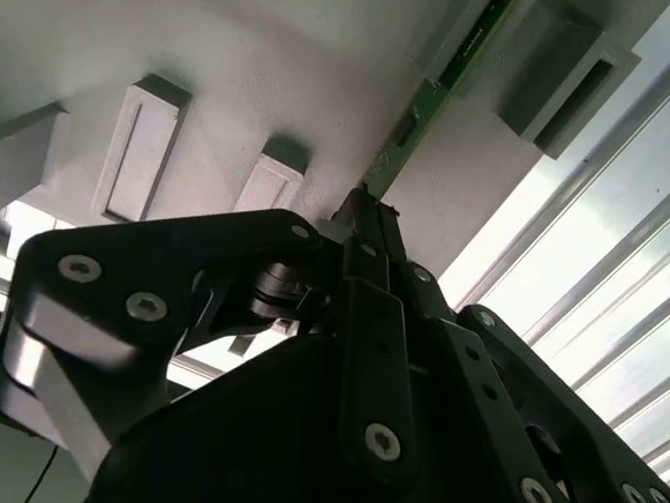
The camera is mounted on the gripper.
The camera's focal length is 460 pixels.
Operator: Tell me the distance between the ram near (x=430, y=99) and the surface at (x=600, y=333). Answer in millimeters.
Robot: 148 mm
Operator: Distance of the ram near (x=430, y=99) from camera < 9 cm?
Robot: no
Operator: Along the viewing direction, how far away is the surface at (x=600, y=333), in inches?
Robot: 8.5 in
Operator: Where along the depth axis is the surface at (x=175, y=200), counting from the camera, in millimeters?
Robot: 181 mm
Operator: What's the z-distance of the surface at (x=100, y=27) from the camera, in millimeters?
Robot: 148 mm
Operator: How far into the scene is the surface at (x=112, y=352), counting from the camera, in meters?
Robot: 0.069 m
